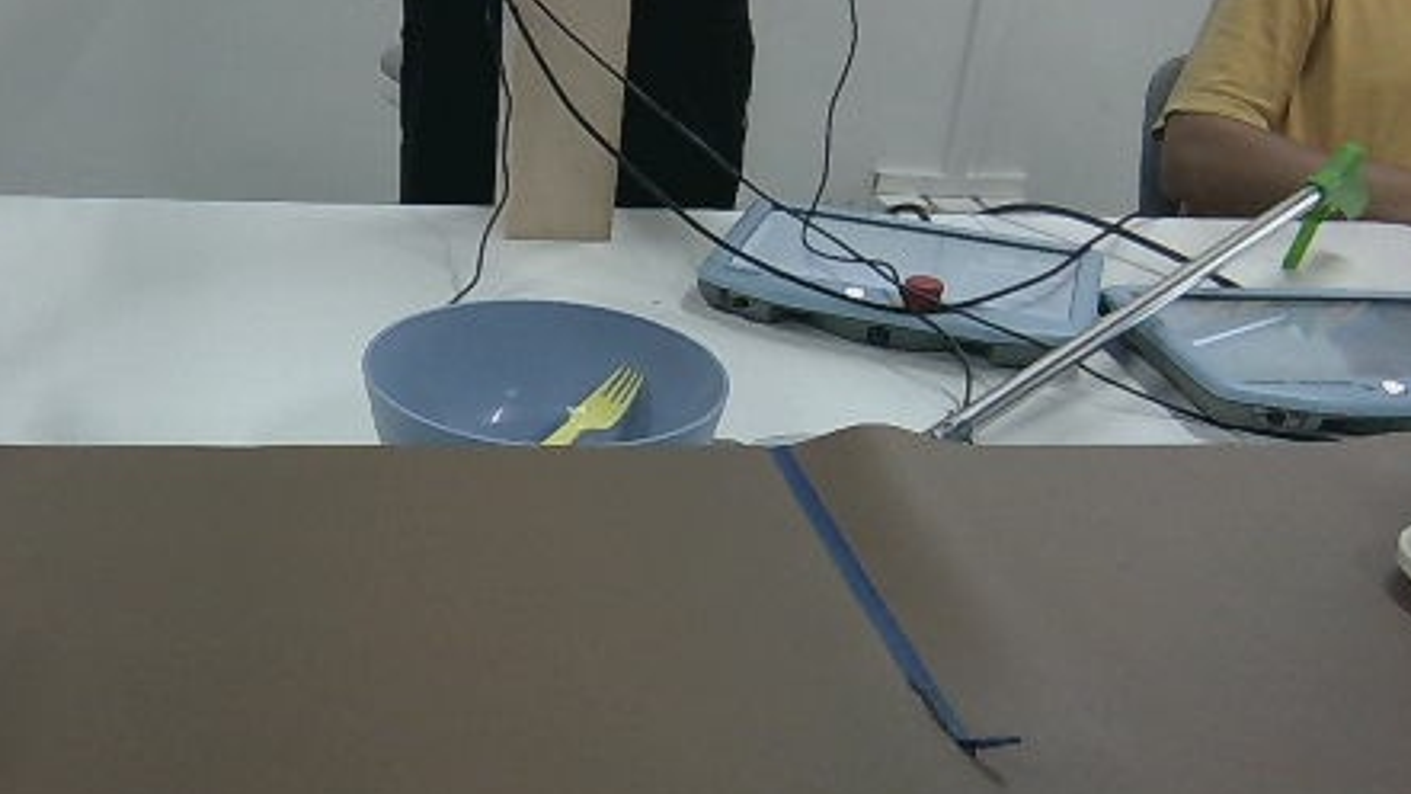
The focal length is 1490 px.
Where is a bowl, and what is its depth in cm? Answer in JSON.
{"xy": [497, 369], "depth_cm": 86.5}
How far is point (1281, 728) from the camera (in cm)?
53.6
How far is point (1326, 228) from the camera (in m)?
1.432
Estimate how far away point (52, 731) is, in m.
0.491
